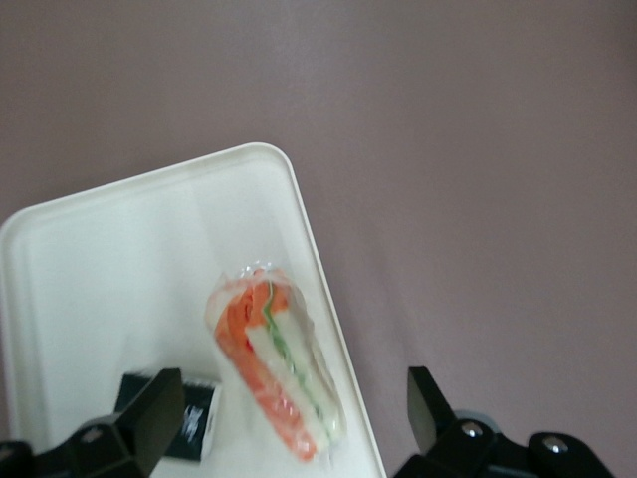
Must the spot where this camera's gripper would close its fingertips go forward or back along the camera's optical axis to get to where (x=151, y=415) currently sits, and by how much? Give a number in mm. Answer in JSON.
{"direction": "back", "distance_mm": 40}

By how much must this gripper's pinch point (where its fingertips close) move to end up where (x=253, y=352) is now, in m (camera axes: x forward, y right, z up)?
(0.091, -0.035, -0.019)

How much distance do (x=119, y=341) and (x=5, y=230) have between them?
0.15 m

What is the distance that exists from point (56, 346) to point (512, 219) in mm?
408

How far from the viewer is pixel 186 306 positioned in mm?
325

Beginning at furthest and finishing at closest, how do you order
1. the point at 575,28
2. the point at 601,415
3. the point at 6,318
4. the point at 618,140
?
the point at 575,28 > the point at 618,140 > the point at 6,318 > the point at 601,415

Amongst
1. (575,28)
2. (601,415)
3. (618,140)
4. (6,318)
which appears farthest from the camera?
(575,28)

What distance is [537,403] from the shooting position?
0.30m

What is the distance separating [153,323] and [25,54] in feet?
1.03

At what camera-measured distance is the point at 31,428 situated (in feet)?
1.00

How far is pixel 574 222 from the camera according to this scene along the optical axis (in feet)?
1.11

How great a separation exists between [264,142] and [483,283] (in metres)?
0.23

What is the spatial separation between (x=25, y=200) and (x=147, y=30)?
20.9 cm

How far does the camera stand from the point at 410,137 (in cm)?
36.1

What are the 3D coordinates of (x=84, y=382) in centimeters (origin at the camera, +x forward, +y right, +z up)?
(31.2, -19.6, -11.8)

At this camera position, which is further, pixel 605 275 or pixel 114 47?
pixel 114 47

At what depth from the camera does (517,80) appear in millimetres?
373

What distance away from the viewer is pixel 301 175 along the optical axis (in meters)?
0.35

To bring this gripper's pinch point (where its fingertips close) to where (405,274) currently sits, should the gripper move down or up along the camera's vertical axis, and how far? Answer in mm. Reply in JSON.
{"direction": "up", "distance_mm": 23}

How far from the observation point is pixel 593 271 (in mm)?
329

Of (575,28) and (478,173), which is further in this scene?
(575,28)

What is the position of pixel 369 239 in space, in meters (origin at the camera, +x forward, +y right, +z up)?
(0.339, 0.041, 0.000)

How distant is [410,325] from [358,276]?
5.9cm

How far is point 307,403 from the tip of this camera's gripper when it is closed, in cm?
13.6

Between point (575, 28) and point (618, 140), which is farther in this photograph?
point (575, 28)

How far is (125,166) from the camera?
36.0 centimetres

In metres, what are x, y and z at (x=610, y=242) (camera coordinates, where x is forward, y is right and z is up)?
(0.334, 0.253, -0.003)
